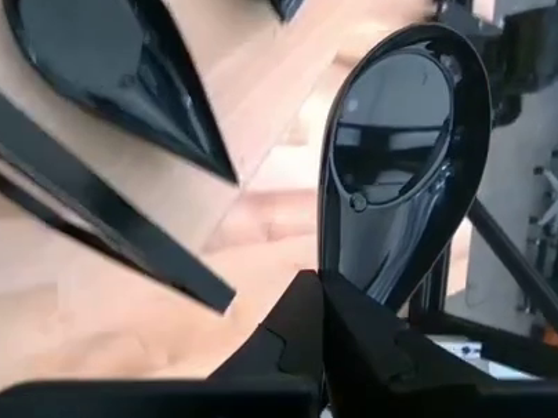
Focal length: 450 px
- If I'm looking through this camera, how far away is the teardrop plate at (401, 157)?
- 4.4 inches.
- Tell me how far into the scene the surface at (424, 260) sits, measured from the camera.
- 4.7 inches.
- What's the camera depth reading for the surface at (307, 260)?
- 18.8 inches.
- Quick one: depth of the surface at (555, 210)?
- 141.0 inches.
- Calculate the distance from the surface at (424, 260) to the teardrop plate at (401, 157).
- 1.1 inches.
